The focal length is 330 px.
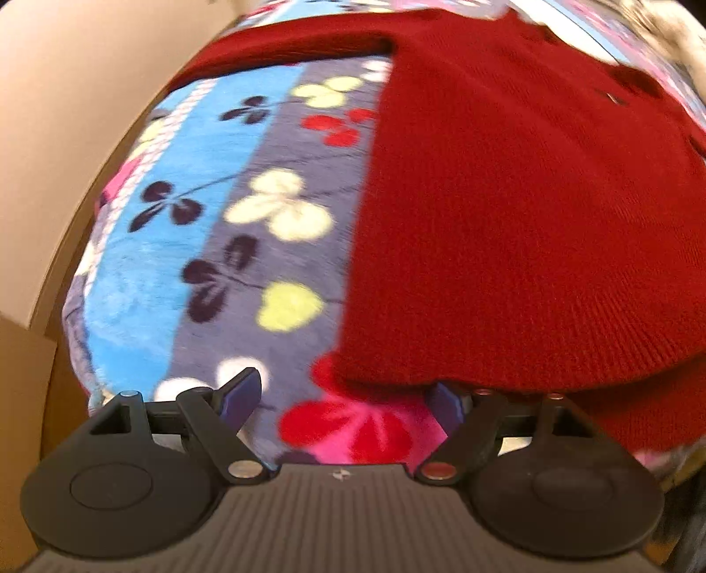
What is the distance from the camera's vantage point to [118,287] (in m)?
0.208

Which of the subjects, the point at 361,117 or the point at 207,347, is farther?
the point at 361,117

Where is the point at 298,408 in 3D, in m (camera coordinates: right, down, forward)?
(-0.025, 0.062, 0.171)

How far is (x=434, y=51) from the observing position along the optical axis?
277mm

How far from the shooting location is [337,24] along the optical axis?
328mm

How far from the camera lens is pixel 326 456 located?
6.28 inches

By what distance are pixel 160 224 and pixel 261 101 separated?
0.162 meters

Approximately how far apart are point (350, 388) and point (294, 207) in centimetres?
12.5

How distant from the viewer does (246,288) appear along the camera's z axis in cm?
20.0

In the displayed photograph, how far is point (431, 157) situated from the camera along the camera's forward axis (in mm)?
210

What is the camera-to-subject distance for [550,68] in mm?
266

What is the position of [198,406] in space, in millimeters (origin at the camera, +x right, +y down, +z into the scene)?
(-43, 33, 86)

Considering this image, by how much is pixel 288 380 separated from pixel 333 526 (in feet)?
0.448

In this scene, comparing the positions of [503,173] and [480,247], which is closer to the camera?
[480,247]

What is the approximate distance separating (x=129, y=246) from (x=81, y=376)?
0.364 feet

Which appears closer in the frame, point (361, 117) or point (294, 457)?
point (294, 457)

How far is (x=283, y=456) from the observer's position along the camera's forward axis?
160 mm
